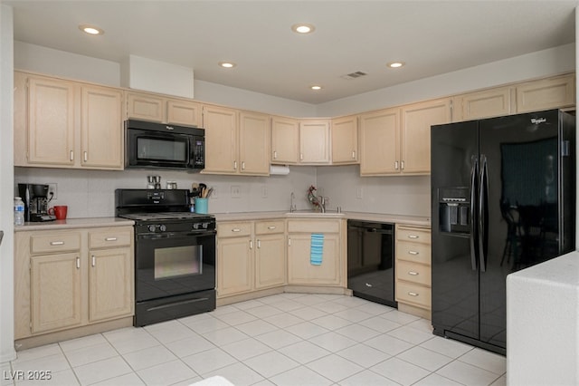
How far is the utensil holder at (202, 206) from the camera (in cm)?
433.2
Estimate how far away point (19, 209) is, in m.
3.03
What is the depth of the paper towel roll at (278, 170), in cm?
499.8
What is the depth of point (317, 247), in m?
4.54
